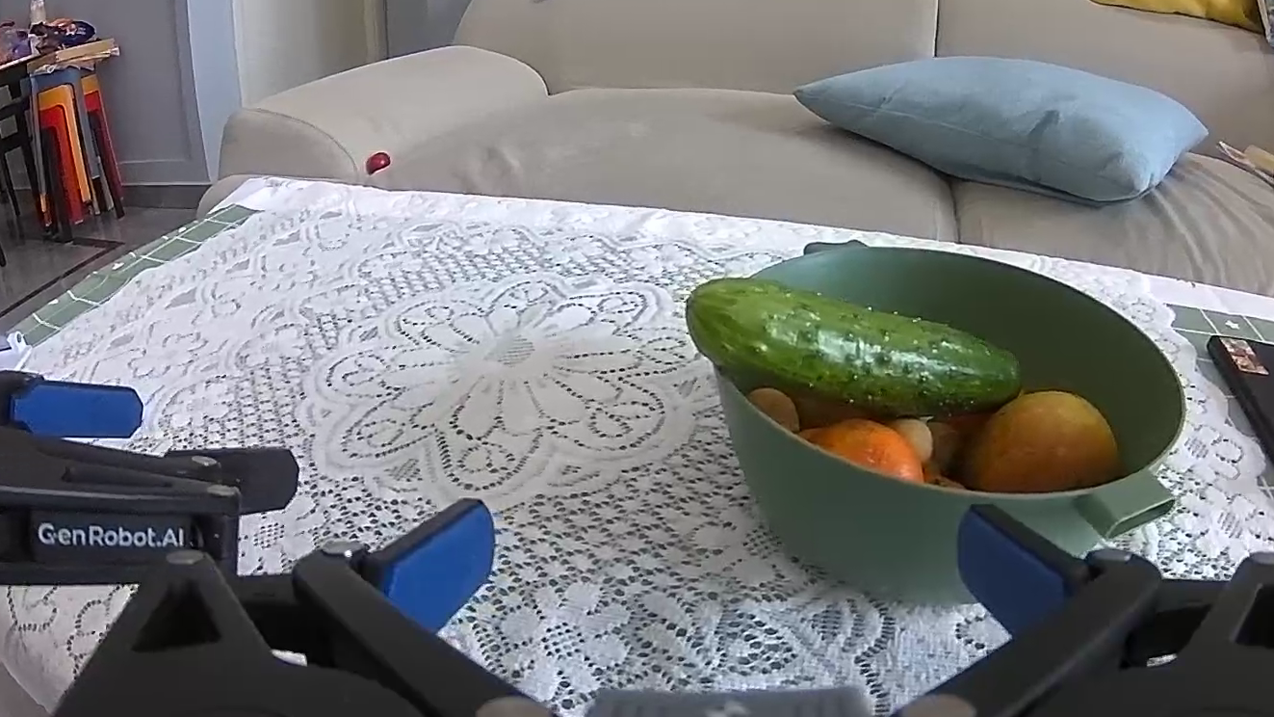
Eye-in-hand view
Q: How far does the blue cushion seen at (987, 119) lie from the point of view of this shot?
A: 29.2in
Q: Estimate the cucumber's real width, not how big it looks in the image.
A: 1.4in
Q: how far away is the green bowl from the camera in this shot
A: 8.6in
